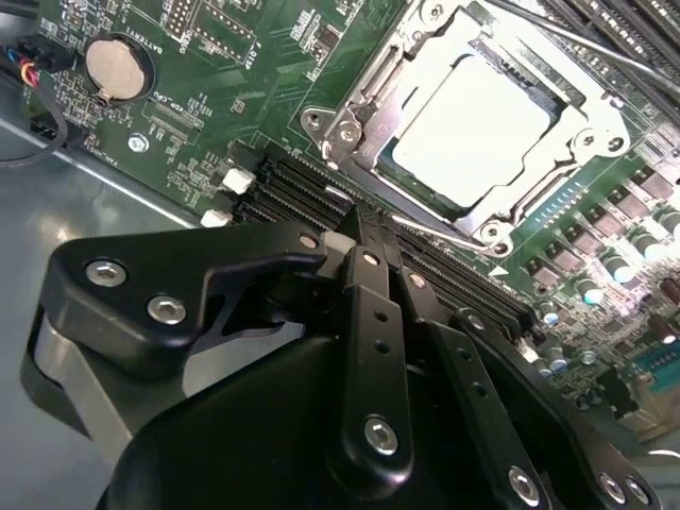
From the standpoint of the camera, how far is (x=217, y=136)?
6.29 inches

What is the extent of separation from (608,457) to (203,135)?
0.156 m

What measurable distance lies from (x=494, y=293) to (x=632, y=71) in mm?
98

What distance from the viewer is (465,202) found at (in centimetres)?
16.0

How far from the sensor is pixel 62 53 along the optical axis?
14.1 centimetres

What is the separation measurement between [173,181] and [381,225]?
0.286ft

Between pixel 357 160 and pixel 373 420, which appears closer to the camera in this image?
pixel 373 420

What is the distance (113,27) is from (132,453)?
5.64 inches

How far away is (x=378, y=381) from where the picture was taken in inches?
2.88

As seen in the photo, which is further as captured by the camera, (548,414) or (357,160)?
(357,160)

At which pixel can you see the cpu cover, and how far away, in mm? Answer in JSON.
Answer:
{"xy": [374, 105], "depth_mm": 144}

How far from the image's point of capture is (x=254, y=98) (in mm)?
151

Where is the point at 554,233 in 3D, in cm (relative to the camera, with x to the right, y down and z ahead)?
(8.9, -0.8, 17.2)

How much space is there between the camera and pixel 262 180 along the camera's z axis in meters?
0.160

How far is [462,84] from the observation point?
0.136m

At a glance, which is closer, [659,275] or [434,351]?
[434,351]

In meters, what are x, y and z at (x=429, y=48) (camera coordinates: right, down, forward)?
(0.029, -0.064, 0.131)

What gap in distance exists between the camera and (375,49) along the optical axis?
139 mm
